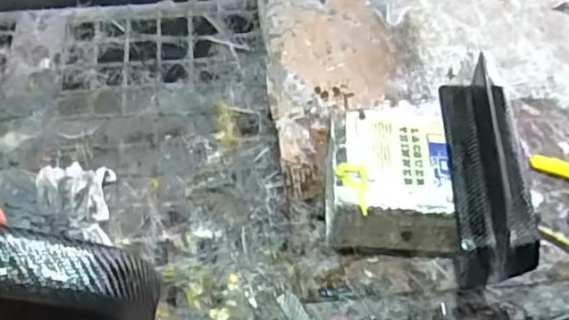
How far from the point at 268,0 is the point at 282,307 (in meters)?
0.556

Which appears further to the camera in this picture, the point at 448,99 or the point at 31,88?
the point at 31,88

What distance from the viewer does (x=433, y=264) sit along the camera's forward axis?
81.6 centimetres

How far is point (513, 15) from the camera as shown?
3.444 ft

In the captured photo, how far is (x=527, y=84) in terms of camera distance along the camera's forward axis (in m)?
0.982

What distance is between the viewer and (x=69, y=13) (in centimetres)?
107.2

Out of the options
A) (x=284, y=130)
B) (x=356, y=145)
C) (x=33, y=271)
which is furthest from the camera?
(x=284, y=130)

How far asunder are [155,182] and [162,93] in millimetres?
167

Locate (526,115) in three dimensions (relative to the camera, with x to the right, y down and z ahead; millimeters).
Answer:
(357, -68, 952)

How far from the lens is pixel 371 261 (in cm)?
81.9

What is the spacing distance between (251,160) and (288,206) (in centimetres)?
9.8

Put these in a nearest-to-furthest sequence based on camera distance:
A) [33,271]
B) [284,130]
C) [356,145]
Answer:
1. [33,271]
2. [356,145]
3. [284,130]

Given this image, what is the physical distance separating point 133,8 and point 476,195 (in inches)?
26.73

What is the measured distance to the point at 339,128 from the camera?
811 mm

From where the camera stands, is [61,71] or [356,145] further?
[61,71]

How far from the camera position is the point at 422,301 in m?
0.791

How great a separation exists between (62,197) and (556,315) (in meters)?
0.655

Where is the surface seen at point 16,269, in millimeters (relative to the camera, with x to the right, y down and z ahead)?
(-133, 54, 300)

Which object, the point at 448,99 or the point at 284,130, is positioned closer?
the point at 448,99

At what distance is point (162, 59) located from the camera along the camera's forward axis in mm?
1029

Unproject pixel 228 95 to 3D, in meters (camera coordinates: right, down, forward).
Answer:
(-0.092, -0.105, 0.986)

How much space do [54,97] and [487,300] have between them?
69.8cm

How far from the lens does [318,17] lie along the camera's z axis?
41.75 inches
